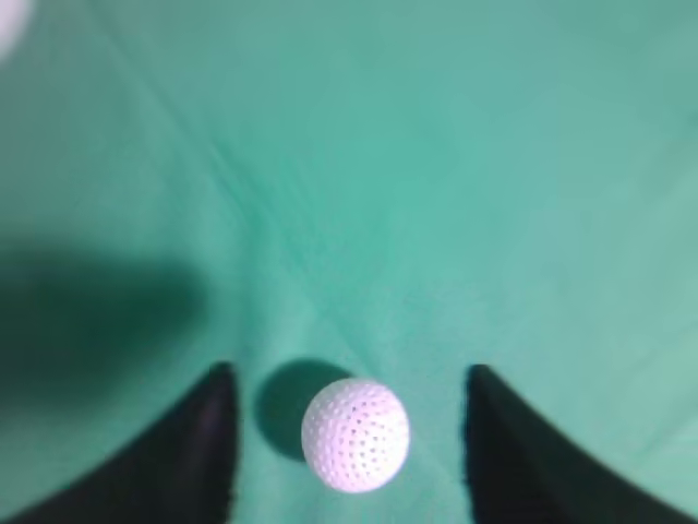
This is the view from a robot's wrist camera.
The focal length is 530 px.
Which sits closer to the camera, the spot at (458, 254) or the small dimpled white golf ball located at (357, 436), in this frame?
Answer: small dimpled white golf ball located at (357, 436)
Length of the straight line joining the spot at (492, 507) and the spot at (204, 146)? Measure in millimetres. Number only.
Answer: 208
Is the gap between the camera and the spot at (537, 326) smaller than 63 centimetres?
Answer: yes
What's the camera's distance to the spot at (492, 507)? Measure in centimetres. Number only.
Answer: 10.5
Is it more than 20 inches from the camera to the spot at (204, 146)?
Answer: no
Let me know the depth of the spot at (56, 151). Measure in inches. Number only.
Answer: 10.2
